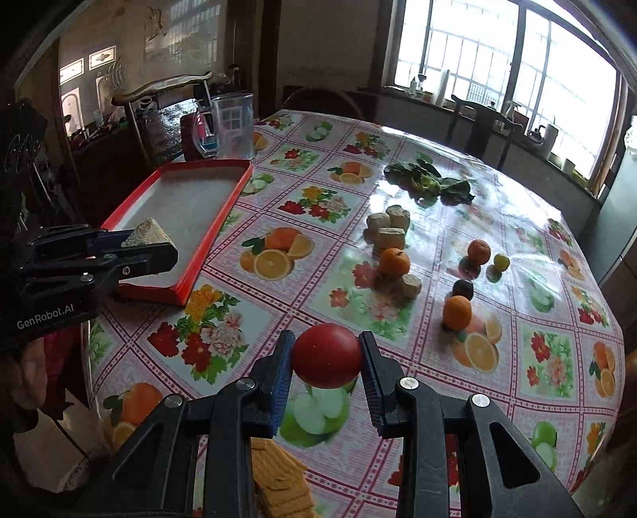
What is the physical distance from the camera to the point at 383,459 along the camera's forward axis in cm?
14.4

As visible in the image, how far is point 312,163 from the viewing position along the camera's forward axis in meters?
0.450

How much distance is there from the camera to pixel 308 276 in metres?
0.260

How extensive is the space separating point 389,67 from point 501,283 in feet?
5.722

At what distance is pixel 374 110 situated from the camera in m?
1.410

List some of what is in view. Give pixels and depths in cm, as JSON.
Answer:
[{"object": "smooth round red tomato-like fruit", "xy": [327, 354], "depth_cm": 9.9}]

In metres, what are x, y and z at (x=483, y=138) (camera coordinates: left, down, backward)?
(-0.929, -0.798, -1.048)

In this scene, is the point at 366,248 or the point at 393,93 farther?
the point at 393,93

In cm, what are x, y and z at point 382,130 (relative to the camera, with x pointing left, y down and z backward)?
(-14.1, -35.1, -51.1)

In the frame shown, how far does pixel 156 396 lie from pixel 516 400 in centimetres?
34.5

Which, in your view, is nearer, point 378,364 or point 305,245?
point 378,364

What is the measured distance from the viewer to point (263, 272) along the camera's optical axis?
0.257 meters

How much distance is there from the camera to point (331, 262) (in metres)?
0.276

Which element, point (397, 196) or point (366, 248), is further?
point (397, 196)

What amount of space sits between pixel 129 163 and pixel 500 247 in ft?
4.718

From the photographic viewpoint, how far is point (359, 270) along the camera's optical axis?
0.892 ft

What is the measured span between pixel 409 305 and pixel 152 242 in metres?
0.237

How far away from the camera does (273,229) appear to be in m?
0.309
